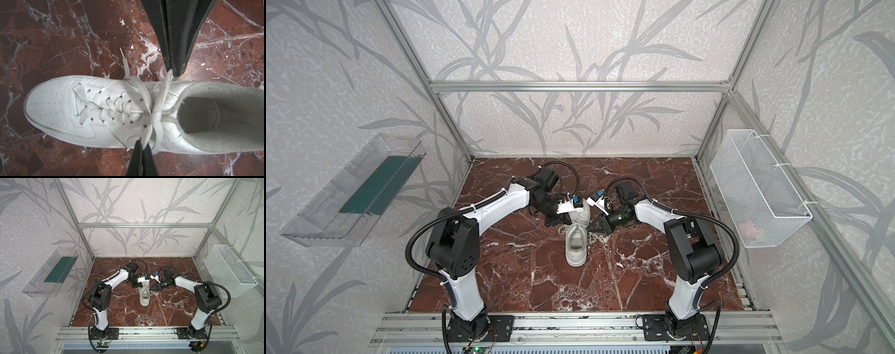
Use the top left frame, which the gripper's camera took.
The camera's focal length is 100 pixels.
which way to nudge the arm for the sneaker at x=58, y=106, left or right Left.
Distance the end effector must still advance to draw even with the sneaker at x=58, y=106? [centimetres] 3.9cm.
